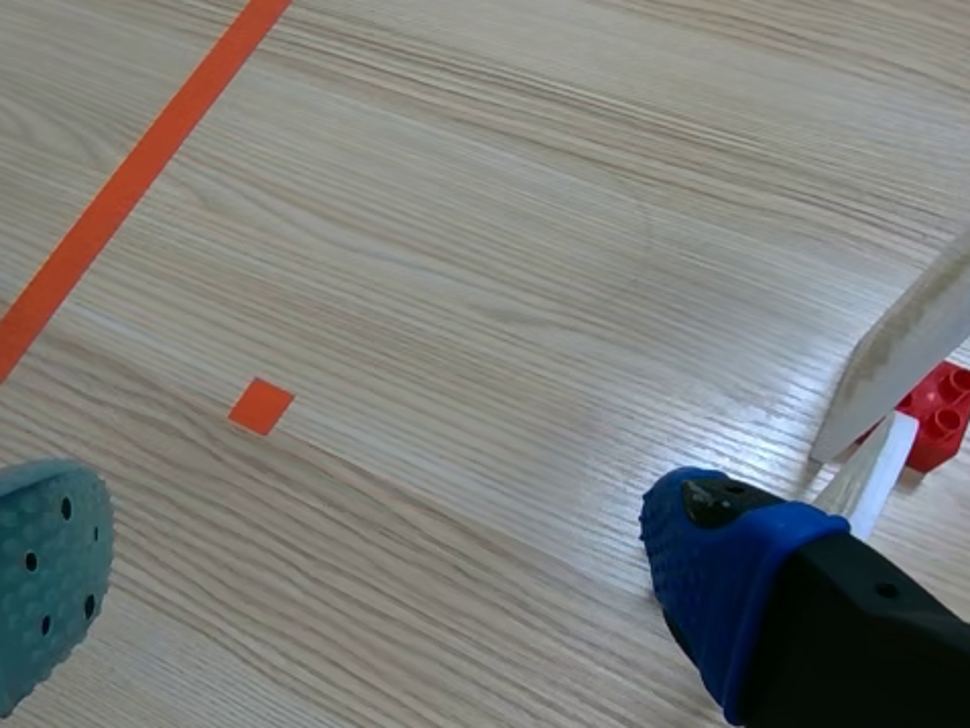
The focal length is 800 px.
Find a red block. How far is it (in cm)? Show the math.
Pixel: (942, 399)
Opposite edges: (912, 468), (952, 364)
Span in the image = √((952 − 912)² + (468 − 364)²) = 111 px
Real span ≈ 3.9 cm
Depth = focal length × real span ÷ span in the image = 800 × 3.9 ÷ 111 = 28.1 cm
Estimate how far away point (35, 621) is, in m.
0.103
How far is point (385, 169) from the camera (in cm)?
35.1
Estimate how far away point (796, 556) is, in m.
0.091
